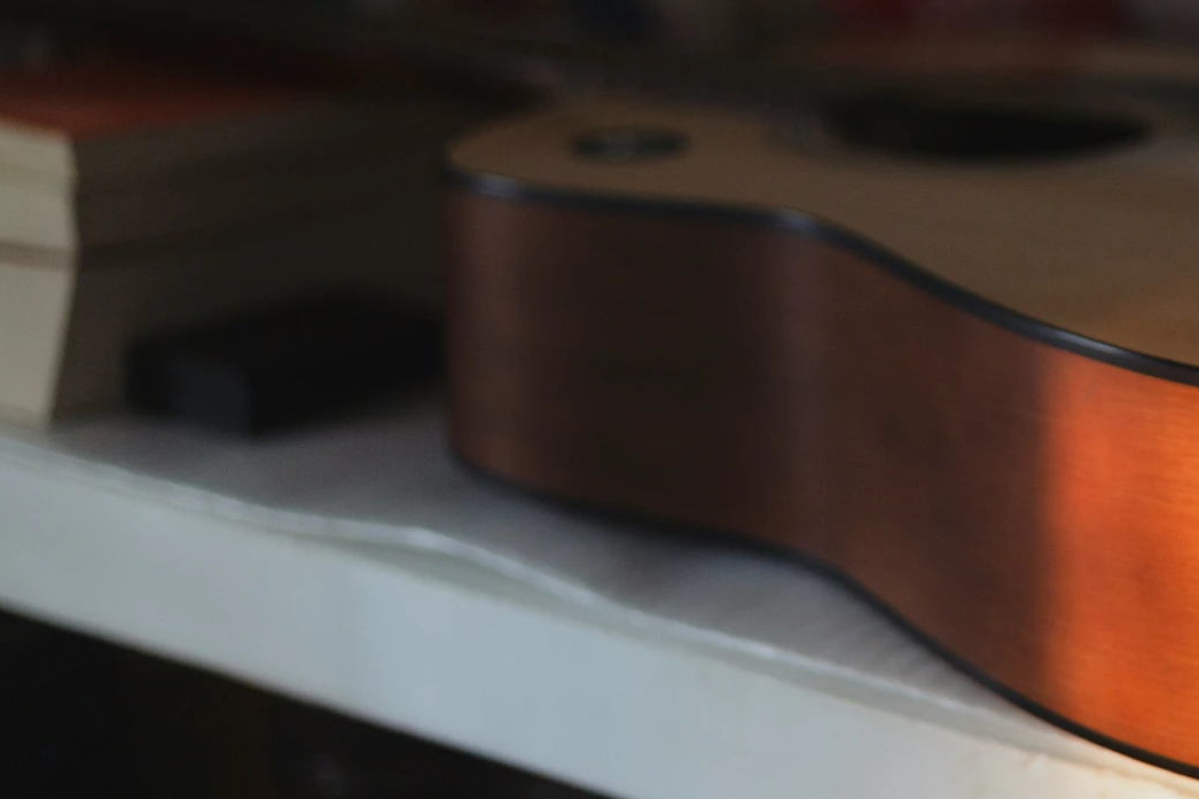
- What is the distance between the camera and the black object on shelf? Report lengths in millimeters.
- Approx. 1163 mm
